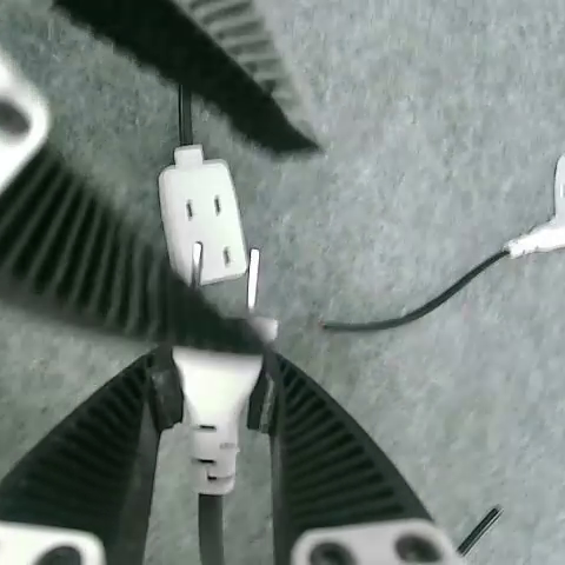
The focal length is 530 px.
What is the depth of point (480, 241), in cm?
30.3
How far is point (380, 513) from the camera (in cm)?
8.3
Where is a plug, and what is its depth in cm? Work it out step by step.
Location: (197, 193)
Endpoints: (187, 146), (213, 281)
Size in the image = √((213 - 187)² + (281 - 146)²) = 137 px
Real size ≈ 6.4 cm
Distance from the camera = focal length · real size / size in the image = 530 · 6.4 / 137 = 24.8 cm
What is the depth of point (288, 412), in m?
0.110
